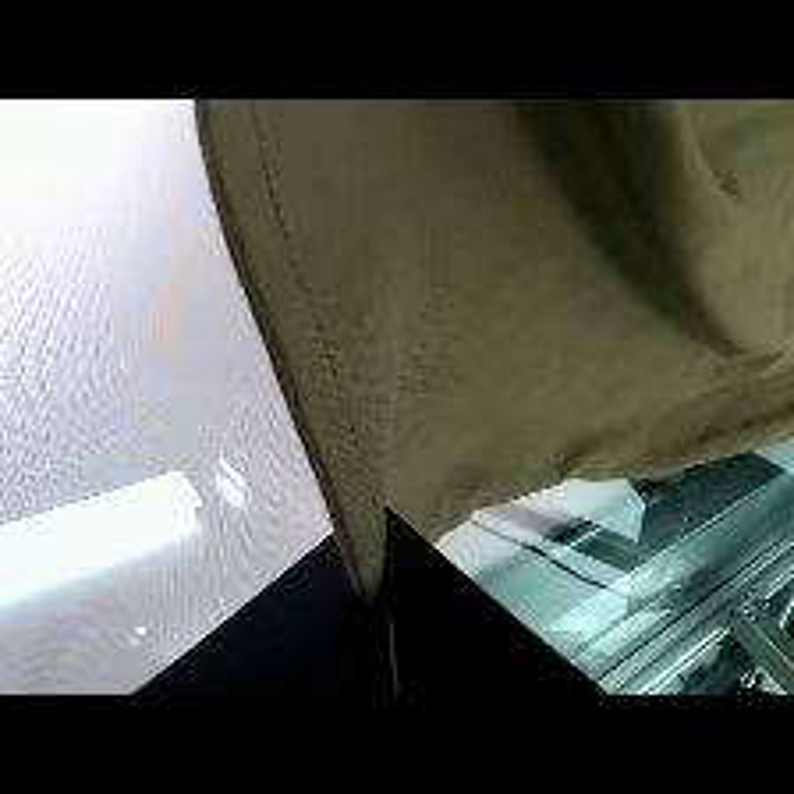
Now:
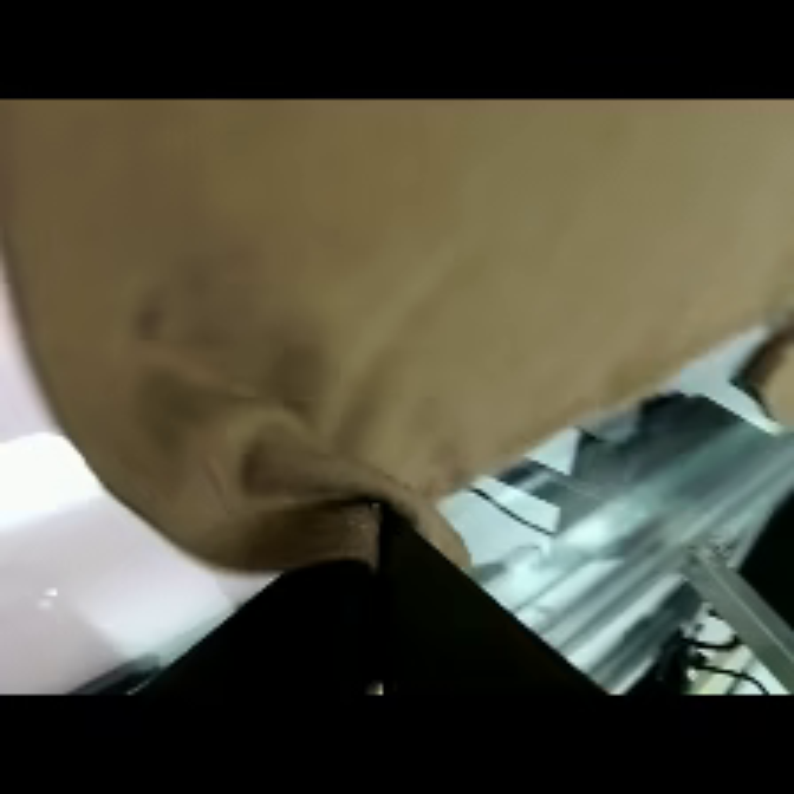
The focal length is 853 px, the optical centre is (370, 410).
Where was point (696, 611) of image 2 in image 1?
[750, 656]
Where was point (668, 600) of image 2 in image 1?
[717, 647]
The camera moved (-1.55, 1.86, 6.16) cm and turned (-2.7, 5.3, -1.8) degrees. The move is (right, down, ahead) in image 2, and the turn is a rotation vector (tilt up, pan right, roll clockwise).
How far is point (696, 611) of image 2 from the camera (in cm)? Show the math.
Same point in image 1: (750, 656)
Lens distortion: small
With the camera's turn undone = (750, 656) rotated by (2.7, -5.3, 1.8) degrees = (648, 615)
Parallax in x = 648 − 696 = -48 px
Pixels from centre = 648 − 370 = 278 px
Depth = (focal length × move right − pixels from centre × move ahead) ÷ parallax = (853 × (-1.55) − 278 × 6.16) ÷ (-48) = (-1322.15 − 1712.48) ÷ (-48) = -3034.63 ÷ (-48) = 63.2 cm
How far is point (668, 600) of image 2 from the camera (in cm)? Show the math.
Same point in image 1: (717, 647)
Lens distortion: small
With the camera's turn undone = (717, 647) rotated by (2.7, -5.3, 1.8) degrees = (618, 607)
Parallax in x = 618 − 668 = -50 px
Pixels from centre = 618 − 370 = 248 px
Depth = (focal length × move right − pixels from centre × move ahead) ÷ parallax = (853 × (-1.55) − 248 × 6.16) ÷ (-50) = (-1322.15 − 1527.68) ÷ (-50) = -2849.83 ÷ (-50) = 57.0 cm
